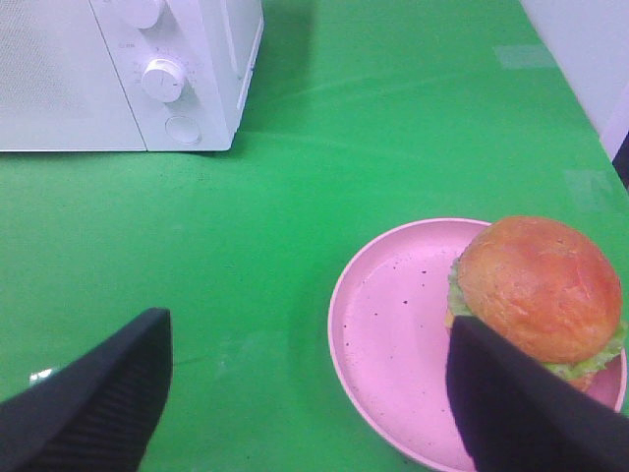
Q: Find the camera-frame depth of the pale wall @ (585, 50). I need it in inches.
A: 22.3
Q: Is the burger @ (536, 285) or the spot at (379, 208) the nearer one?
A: burger @ (536, 285)
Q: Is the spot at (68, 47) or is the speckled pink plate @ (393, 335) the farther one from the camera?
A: spot at (68, 47)
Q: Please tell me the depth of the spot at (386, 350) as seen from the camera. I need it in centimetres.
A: 37.7
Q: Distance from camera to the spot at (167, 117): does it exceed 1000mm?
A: Nope.
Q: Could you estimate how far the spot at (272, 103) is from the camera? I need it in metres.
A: 0.599
